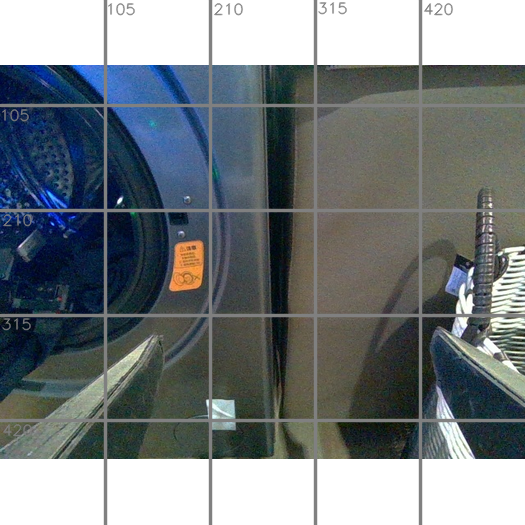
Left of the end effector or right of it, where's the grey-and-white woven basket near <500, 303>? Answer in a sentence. For the grey-and-white woven basket near <500, 303>, it's right.
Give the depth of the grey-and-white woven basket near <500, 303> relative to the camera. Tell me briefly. Roughly 352 mm from the viewpoint.
